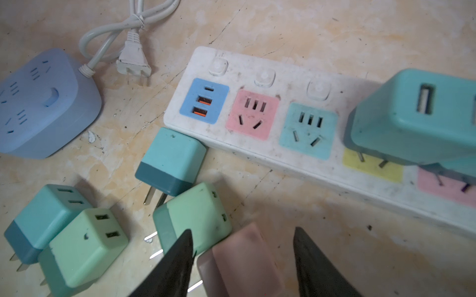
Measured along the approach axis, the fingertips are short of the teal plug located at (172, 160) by 50 mm.
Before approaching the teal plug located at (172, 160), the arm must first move 54 mm to the left and 20 mm up.
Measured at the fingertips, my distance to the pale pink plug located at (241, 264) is 21 mm.
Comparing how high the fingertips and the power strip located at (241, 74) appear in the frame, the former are lower.
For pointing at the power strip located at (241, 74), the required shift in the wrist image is up.
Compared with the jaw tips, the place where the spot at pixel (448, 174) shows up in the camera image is higher.
